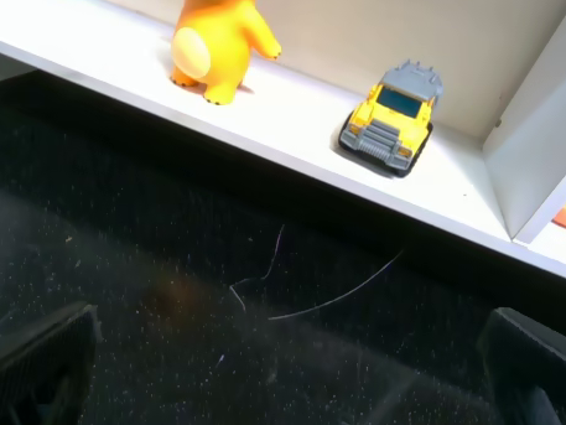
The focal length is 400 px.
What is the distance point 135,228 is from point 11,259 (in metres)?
0.089

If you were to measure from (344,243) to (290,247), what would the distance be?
59 mm

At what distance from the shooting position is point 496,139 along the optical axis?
40.5cm

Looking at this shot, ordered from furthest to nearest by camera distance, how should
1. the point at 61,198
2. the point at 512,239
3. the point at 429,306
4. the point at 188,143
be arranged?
the point at 188,143 > the point at 429,306 > the point at 61,198 > the point at 512,239

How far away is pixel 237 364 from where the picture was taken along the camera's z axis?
257 millimetres

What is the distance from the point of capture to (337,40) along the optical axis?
0.431 meters

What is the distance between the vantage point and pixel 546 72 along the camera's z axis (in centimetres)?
35.3

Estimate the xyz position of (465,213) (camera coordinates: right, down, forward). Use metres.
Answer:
(0.137, 0.001, 0.307)

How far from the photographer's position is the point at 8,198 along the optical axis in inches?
12.26

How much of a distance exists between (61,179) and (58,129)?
8.5cm

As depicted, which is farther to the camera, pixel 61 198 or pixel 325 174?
pixel 61 198

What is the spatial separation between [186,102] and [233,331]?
186mm

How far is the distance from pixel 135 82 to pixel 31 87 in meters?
0.206

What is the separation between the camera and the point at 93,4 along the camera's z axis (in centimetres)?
45.8

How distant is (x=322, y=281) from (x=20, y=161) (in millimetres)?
288

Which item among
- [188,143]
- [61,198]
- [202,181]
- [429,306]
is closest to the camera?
[61,198]

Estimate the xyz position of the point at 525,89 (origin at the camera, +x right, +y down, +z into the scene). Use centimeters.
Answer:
(22.8, -11.6, 38.4)

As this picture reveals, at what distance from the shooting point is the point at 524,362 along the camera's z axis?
8.4 cm

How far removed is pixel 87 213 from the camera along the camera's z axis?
322 millimetres

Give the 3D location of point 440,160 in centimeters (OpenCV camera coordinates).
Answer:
(14.4, -4.8, 37.3)

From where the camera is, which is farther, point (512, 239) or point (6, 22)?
point (6, 22)

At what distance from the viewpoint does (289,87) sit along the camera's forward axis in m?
0.414
